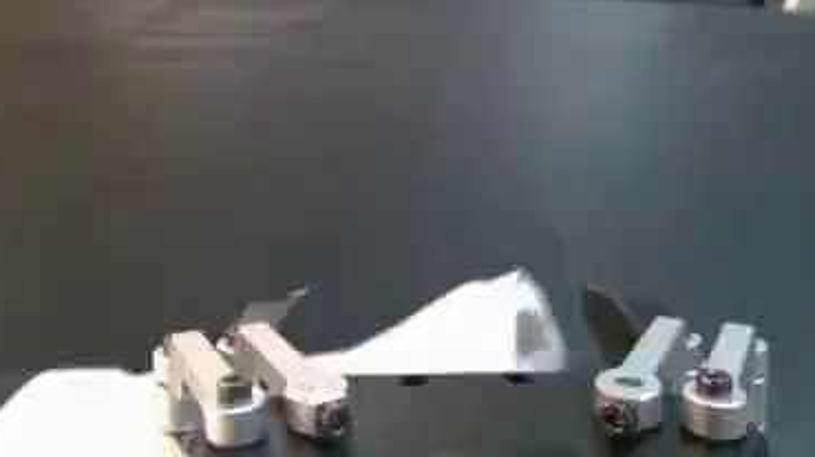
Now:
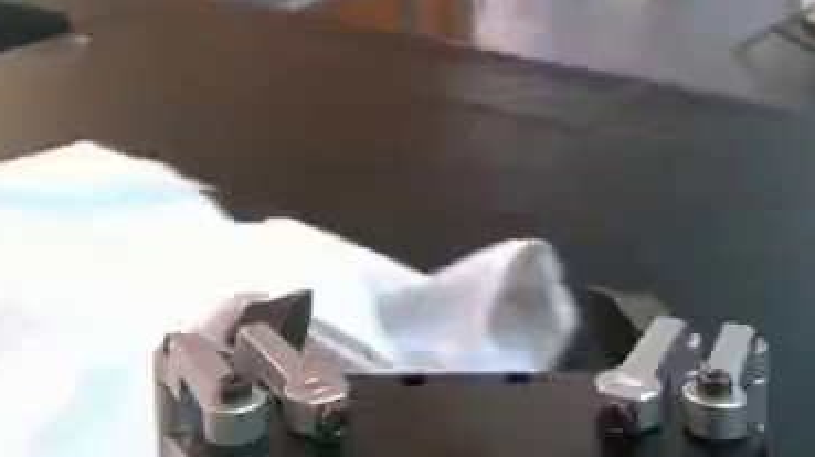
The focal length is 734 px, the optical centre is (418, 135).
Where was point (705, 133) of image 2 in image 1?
[242, 23]
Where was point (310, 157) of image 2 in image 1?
out of view
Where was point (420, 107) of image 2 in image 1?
out of view
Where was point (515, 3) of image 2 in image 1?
out of view
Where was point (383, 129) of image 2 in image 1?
out of view
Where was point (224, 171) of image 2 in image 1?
out of view
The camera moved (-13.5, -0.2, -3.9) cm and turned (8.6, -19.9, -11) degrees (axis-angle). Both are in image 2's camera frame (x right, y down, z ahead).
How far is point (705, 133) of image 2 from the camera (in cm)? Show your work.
In image 1: (242, 23)
Lens distortion: small
Corrected for the turn = (242, 23) rotated by (-8.6, 19.9, 11) degrees = (513, 129)
Parallax in x = 513 - 705 = -192 px
Pixels from centre = 513 - 418 = 95 px
Depth = (focal length * move right - pixels from centre * move ahead) / parallax = (734 * (-13.5) - 95 * (-3.9)) / (-192) = (-9909 - (-370.5)) / (-192) = -9538.5 / (-192) = 49.7 cm
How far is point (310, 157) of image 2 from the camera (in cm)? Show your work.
In image 1: out of view, so can't triangulate
Estimated depth ~ 45.8 cm
